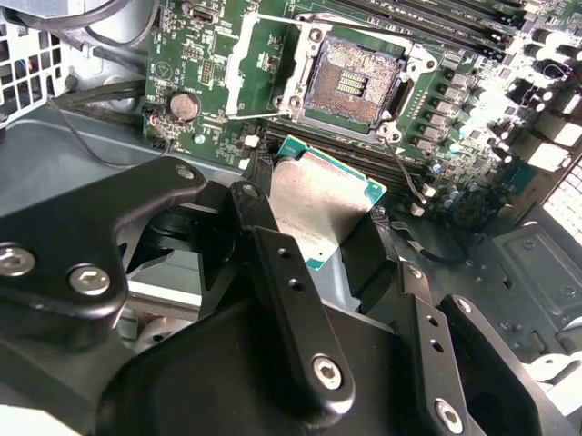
In this picture, how far from the camera is the surface at column 291, row 284 in meters? Answer: Somewhere near 0.081 m.
Estimate the extra distance from the camera to the surface at column 382, row 87 compared with the small flat square cpu located at column 321, row 201. Answer in meters. Answer: The surface at column 382, row 87 is 0.110 m farther back.
please estimate depth for the green board located at column 196, row 64
Answer in meters. Answer: The green board located at column 196, row 64 sits about 0.253 m away.
Can you estimate how far the surface at column 334, row 386 is from the surface at column 210, row 245 in meters? Answer: I get 0.064 m.
